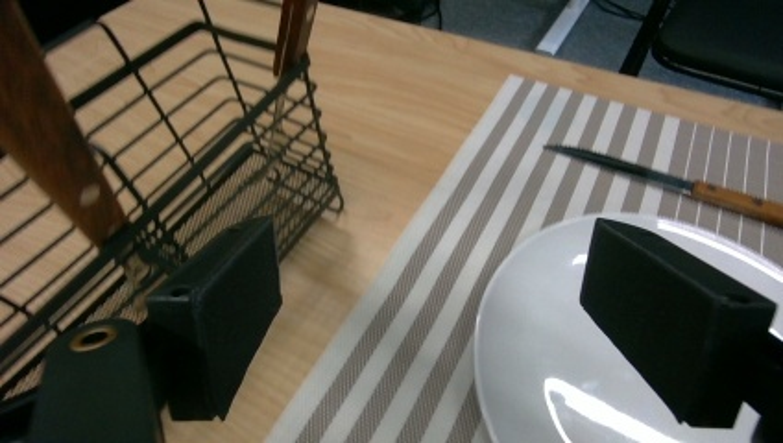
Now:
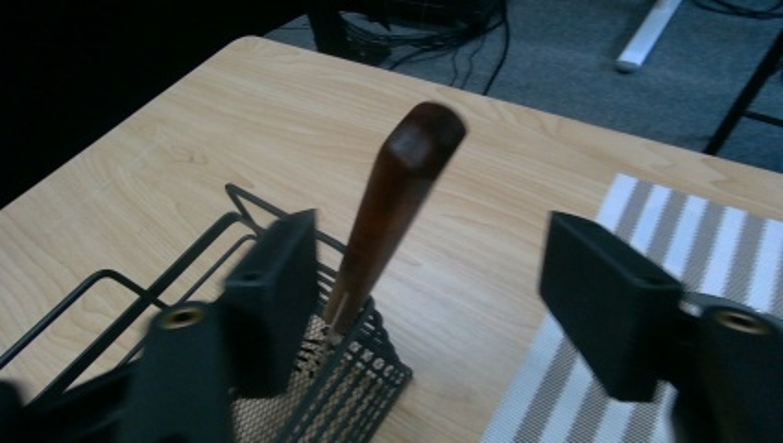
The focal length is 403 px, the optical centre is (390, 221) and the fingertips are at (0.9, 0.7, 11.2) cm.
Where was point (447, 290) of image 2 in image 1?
[373, 152]
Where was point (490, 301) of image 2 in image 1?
[407, 157]
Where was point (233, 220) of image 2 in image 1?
[196, 28]
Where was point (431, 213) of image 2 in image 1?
[363, 103]
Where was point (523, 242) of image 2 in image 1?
[434, 119]
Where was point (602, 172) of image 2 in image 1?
[498, 74]
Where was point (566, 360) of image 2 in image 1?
[475, 172]
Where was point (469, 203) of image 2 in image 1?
[395, 96]
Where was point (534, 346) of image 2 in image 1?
[448, 172]
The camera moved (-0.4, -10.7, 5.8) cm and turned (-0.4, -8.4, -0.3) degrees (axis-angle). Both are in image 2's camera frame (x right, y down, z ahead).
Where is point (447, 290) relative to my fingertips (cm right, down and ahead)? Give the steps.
Match in image 1: (373, 152)
Lens distortion: small
With the camera's turn undone = (373, 152) rotated by (0.4, 8.4, 0.3) degrees = (433, 149)
Parallax in y = 149 - 290 = -141 px
Pixels from centre = 149 - 221 = -72 px
Depth = (focal length * move down - pixels from centre * move ahead) / parallax = (403 * (-10.7) - (-72) * 5.8) / (-141) = (-4312.1 - (-417.6)) / (-141) = -3894.5 / (-141) = 27.6 cm
Right of the camera = (x - centre x) * depth / focal length = (447 - 390) * 27.6 / 403 = 3.9 cm
Down from the camera = (y - centre y) * depth / focal length = (290 - 221) * 27.6 / 403 = 4.7 cm
From the fingertips = (right, down, depth) - fingertips = (3.9, 4.7, 27.6) - (0.9, 0.7, 11.2) = (3.0, 4.0, 16.4) cm
Is that point where the fingertips would close? no
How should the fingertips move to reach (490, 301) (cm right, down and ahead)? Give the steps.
Match in image 1: (407, 157)
Lens distortion: small
With the camera's turn undone = (407, 157) rotated by (0.4, 8.4, 0.3) degrees = (467, 153)
Parallax in y = 153 - 301 = -148 px
Pixels from centre = 153 - 221 = -68 px
Depth = (focal length * move down - pixels from centre * move ahead) / parallax = (403 * (-10.7) - (-68) * 5.8) / (-148) = (-4312.1 - (-394.4)) / (-148) = -3917.7 / (-148) = 26.5 cm
Right of the camera = (x - centre x) * depth / focal length = (490 - 390) * 26.5 / 403 = 6.6 cm
Down from the camera = (y - centre y) * depth / focal length = (301 - 221) * 26.5 / 403 = 5.3 cm
From the fingertips = (right, down, depth) - fingertips = (6.6, 5.3, 26.5) - (0.9, 0.7, 11.2) = (5.7, 4.6, 15.3) cm
Is that point where the fingertips would close? no
